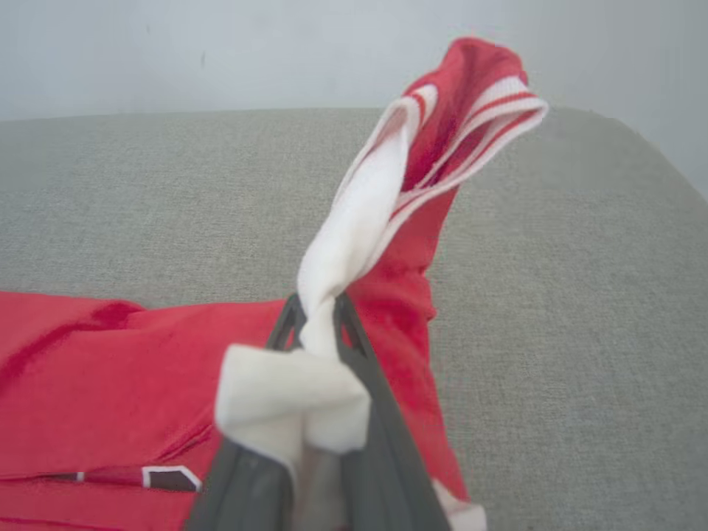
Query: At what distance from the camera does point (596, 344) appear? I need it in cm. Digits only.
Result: 19.7
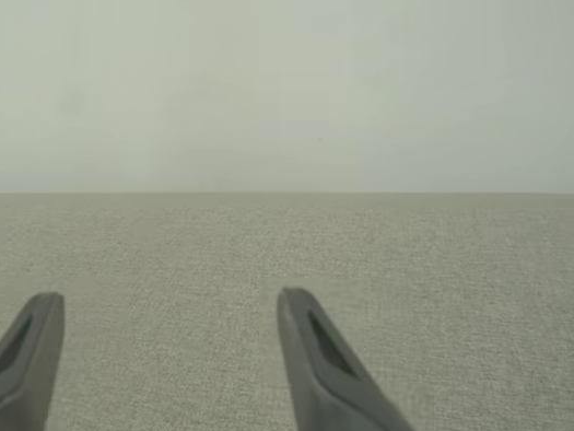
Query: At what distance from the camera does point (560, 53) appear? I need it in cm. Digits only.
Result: 52.0
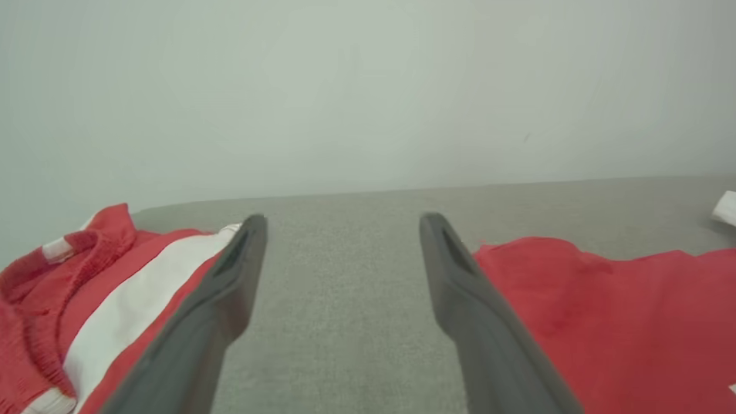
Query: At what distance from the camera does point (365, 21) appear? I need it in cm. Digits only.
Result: 49.5
